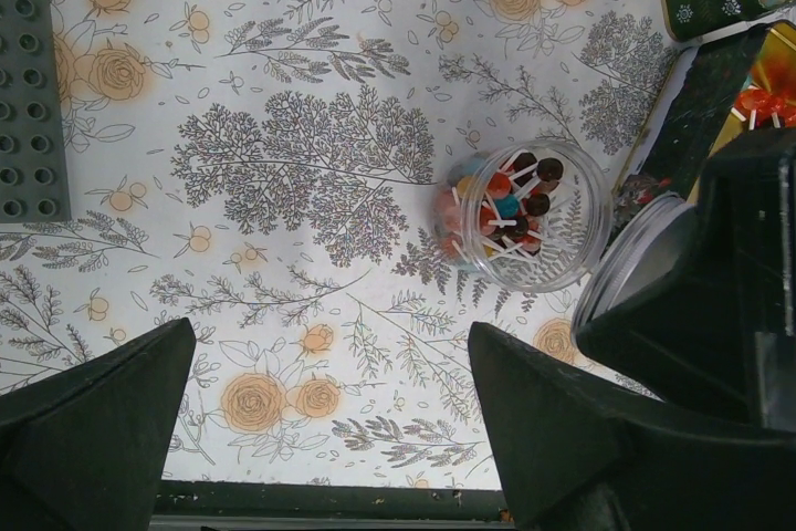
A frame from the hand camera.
Question: what's the forward distance to the round lid from the fingertips along the gripper's axis
In cm, please. Format: JSON
Answer: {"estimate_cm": 5.5}

Question: For the jar seen at (522, 205), what's the left/right correction for the gripper? In cm, please. Format: JSON Positive means right.
Answer: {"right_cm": 11.6}

Question: I need to center on the round lid. Shift left or right? Format: JSON
Answer: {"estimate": "right"}

Question: Tell me the along-axis distance from the gripper's tips to the jar seen at (522, 205). In cm, please. Format: JSON
Answer: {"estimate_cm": 13.4}

